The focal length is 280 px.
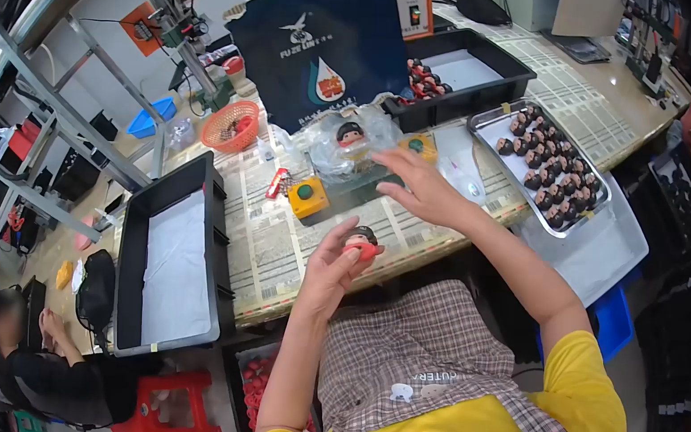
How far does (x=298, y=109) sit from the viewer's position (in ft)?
1.065

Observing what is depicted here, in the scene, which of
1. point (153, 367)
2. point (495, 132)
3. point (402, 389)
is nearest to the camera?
point (402, 389)

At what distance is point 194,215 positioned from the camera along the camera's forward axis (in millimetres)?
622

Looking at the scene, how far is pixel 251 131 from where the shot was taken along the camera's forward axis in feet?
2.237

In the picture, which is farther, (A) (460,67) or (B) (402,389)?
(A) (460,67)

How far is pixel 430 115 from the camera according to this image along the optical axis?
57.0cm

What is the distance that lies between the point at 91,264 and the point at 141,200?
0.978 ft

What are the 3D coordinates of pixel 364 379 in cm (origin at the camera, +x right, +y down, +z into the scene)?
(4.6, 34.0, 50.5)

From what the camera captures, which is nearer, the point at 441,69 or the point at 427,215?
the point at 427,215

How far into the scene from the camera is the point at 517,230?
0.546m

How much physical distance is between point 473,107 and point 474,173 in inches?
7.55

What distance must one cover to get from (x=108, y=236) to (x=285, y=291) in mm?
763

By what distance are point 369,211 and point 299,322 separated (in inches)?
10.42

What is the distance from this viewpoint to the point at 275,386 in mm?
346

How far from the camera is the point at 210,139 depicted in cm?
72.9

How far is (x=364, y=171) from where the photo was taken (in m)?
0.510

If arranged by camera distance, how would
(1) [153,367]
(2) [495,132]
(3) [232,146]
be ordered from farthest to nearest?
1. (1) [153,367]
2. (3) [232,146]
3. (2) [495,132]

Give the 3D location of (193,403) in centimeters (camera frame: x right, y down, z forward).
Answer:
(-72.0, 91.1, 95.9)

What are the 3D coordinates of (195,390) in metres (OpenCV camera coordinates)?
(-0.716, 0.853, 0.998)

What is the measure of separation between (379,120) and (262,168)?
318mm

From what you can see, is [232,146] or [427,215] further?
[232,146]

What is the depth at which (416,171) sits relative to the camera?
1.120 feet

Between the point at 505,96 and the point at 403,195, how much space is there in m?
0.509
